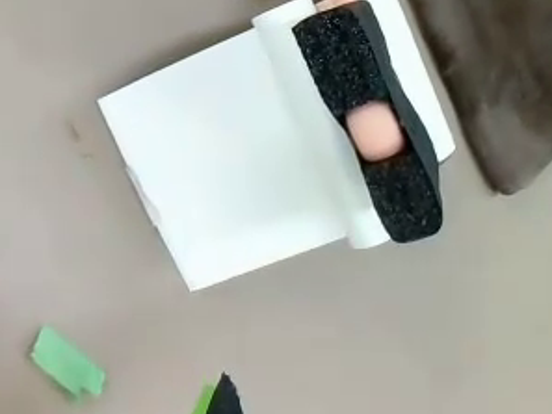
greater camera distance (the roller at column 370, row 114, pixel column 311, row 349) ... Pixel column 311, row 349.
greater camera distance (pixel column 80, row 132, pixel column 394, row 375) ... Pixel column 394, row 375.
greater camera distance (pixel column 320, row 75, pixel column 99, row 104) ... Pixel column 99, row 104.
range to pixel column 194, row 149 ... 303 millimetres.
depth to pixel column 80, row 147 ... 304 millimetres.
